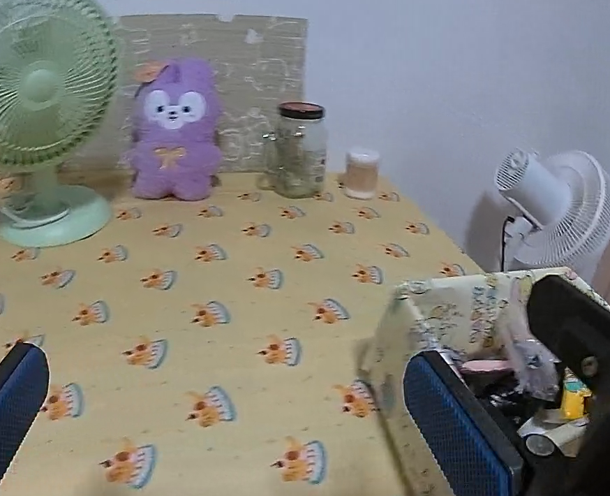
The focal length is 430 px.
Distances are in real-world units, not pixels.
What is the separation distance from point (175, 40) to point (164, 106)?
0.130 meters

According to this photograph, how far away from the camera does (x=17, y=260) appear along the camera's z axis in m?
0.439

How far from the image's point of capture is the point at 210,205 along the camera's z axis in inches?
24.86

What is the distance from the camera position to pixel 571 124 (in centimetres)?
93.5

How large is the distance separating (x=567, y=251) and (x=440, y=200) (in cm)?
31.0

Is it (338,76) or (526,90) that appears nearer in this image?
(338,76)

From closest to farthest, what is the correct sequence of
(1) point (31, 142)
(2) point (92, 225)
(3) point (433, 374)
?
1. (3) point (433, 374)
2. (1) point (31, 142)
3. (2) point (92, 225)

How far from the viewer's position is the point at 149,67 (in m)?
0.615

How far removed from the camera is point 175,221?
57.4cm

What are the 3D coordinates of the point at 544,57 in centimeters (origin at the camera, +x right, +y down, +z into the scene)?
(58.3, -42.2, 82.5)

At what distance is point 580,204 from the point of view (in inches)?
29.14

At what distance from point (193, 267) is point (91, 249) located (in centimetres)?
13.7

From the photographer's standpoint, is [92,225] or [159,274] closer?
[159,274]

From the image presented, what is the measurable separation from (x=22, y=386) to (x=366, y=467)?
25.8 cm

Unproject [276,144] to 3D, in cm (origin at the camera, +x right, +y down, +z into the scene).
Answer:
(-4.3, -16.2, 66.3)

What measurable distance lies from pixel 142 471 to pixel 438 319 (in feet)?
0.801

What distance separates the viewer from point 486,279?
32.6 centimetres

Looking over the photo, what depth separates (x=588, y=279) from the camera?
1210 mm

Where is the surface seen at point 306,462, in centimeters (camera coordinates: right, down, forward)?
(0.7, 15.1, 27.9)

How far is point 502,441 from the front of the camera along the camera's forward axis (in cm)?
7.6

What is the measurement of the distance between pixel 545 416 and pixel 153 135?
0.599 metres

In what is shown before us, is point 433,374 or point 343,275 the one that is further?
point 343,275

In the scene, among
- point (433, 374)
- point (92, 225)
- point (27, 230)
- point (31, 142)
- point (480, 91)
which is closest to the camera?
point (433, 374)
